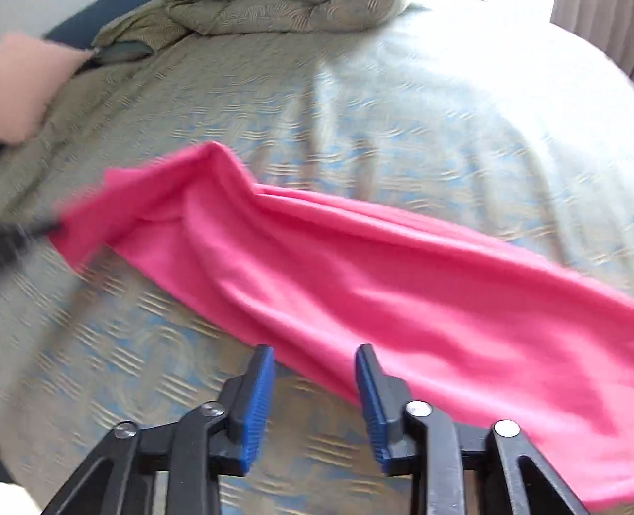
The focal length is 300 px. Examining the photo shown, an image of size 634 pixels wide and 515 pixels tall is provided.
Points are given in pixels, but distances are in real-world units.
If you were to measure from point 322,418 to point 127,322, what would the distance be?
17.8 cm

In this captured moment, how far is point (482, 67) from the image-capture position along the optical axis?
377 millimetres

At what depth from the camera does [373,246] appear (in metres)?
0.212

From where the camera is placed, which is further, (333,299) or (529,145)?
(529,145)

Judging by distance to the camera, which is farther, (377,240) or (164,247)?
(164,247)

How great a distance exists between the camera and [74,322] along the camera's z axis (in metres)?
0.218

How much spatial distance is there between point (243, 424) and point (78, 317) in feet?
0.861

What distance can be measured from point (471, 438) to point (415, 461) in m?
0.018

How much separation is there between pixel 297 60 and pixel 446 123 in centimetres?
27.6

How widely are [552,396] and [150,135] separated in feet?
1.746

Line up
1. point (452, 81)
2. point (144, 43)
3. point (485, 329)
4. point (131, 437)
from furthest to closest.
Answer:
1. point (144, 43)
2. point (452, 81)
3. point (485, 329)
4. point (131, 437)

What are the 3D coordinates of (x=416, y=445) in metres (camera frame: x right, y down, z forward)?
(0.027, 0.050, 0.066)

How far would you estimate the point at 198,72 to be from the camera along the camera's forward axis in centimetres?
45.9

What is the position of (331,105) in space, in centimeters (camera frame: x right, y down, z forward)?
(1.7, -18.6, 33.4)

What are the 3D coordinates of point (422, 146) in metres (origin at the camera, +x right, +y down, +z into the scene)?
(0.107, -0.114, 0.279)

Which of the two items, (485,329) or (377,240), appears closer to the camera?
(485,329)

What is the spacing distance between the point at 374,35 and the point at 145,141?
1.498 feet

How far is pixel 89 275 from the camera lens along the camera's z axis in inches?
9.69

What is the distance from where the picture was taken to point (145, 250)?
0.814 feet

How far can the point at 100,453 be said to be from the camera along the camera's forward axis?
0.051 m

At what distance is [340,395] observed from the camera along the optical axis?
0.557 feet

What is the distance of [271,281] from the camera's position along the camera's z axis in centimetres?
21.2

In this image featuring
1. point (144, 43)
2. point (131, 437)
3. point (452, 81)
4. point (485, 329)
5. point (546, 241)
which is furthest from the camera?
point (144, 43)
